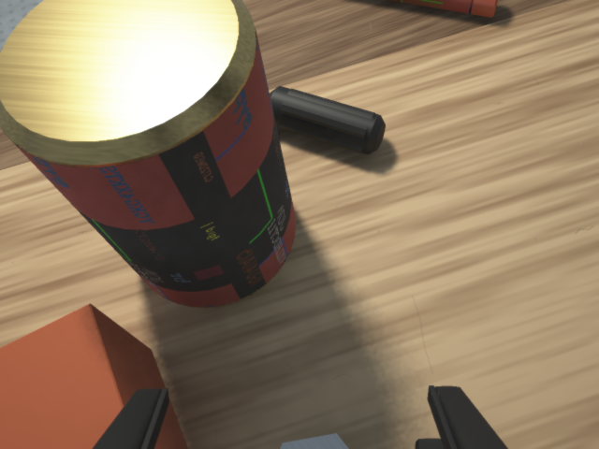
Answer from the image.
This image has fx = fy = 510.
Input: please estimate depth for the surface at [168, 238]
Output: 0.158 meters.
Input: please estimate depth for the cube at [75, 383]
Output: 0.149 meters.
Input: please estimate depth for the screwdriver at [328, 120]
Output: 0.234 meters.
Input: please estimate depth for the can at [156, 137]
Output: 0.123 meters.
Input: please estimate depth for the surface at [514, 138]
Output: 0.242 meters.
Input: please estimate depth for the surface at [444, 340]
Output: 0.200 meters.
